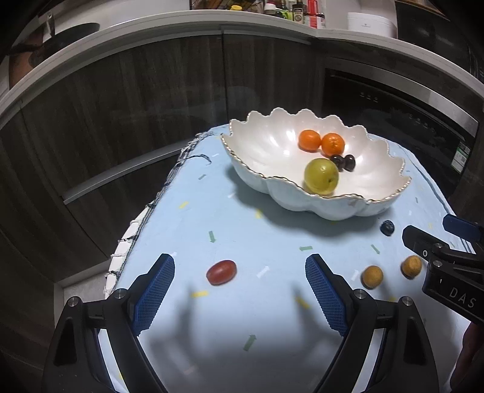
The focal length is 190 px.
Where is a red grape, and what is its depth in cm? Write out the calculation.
Location: (221, 272)
Opposite edges: (207, 280), (236, 265)
Size in pixels = sqrt((236 - 207)**2 + (280 - 265)**2) = 33 px
Actual size ~ 3.0 cm
Depth = focal length * actual size / size in pixels = 190 * 3.0 / 33 = 17.3 cm
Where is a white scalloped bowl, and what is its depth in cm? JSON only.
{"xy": [263, 178], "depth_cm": 17.8}
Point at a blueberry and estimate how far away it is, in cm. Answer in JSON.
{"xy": [387, 227], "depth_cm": 18.3}
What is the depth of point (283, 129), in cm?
34.1
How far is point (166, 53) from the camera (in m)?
0.321
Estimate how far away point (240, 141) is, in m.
0.284
